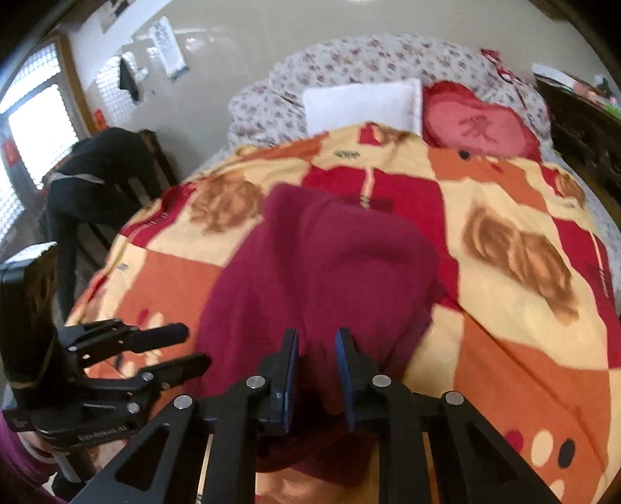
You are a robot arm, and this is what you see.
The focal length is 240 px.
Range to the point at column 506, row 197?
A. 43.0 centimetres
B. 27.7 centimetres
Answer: B. 27.7 centimetres
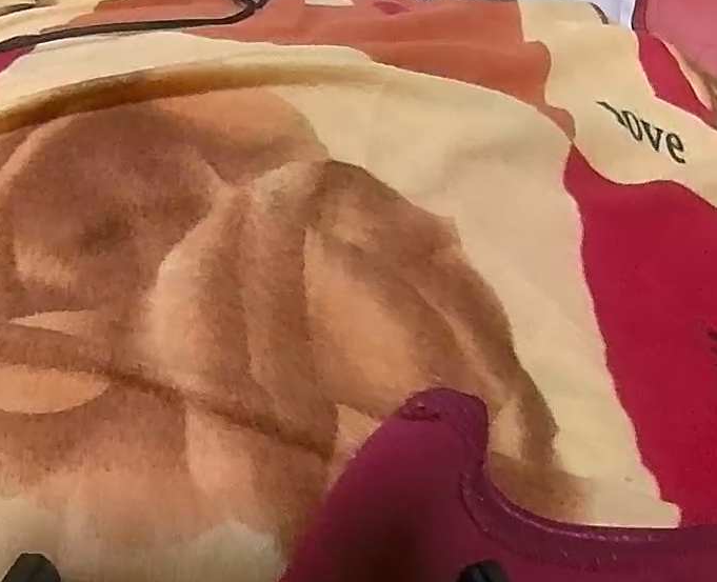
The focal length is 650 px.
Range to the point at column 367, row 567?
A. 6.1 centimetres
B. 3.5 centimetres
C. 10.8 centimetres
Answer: C. 10.8 centimetres
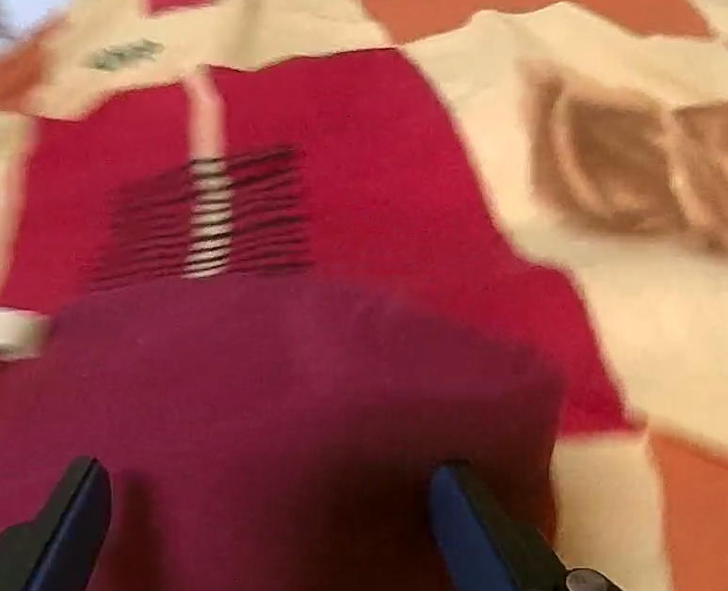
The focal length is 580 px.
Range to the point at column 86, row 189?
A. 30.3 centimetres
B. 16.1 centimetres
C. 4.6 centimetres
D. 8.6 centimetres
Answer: A. 30.3 centimetres
